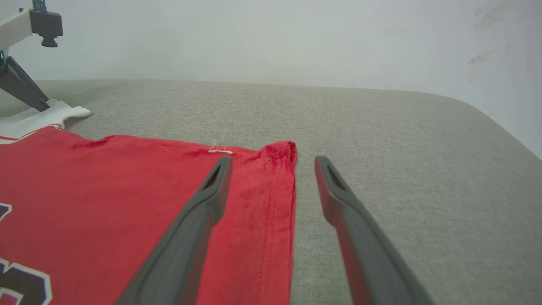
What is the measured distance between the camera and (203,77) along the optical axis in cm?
54.5

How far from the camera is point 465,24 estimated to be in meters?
0.41

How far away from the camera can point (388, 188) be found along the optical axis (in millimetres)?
183

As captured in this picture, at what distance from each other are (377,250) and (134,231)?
6.32 inches

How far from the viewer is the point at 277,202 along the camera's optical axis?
0.17m

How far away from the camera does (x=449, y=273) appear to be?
5.27 inches

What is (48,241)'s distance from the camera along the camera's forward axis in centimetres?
14.2

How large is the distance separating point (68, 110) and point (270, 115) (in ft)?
0.90

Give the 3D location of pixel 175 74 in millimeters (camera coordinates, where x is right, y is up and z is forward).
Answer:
(-250, 200, 550)

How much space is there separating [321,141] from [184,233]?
0.612ft

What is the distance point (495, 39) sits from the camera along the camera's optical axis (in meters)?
0.41

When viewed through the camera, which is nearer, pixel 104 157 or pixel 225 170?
pixel 225 170

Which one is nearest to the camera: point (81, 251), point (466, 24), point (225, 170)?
point (225, 170)

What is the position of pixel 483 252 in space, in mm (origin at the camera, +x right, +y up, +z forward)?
(157, -75, 144)

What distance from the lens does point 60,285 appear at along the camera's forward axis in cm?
12.2

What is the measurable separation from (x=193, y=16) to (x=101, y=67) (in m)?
0.32

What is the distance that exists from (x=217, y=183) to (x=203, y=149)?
0.437ft

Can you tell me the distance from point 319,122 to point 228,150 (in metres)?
0.12

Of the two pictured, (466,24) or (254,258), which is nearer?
(254,258)

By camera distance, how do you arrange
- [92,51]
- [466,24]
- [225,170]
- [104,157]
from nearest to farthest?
[225,170], [104,157], [466,24], [92,51]

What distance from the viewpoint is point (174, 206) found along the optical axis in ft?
0.54

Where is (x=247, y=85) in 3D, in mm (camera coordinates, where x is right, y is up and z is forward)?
(-38, 112, 363)
